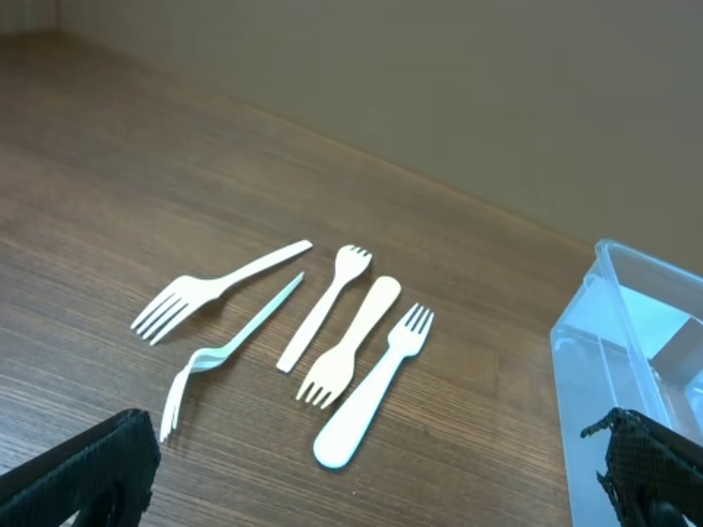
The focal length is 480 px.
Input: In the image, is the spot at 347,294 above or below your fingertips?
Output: above
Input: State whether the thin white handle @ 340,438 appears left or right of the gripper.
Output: left
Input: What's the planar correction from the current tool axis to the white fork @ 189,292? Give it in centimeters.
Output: 12.9 cm left; 8.2 cm down
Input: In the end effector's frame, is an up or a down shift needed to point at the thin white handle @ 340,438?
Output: down
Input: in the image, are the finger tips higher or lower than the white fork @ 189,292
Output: lower
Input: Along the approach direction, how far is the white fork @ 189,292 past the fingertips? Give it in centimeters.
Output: 20.3 cm
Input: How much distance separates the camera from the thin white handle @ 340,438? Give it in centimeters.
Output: 27.8 cm
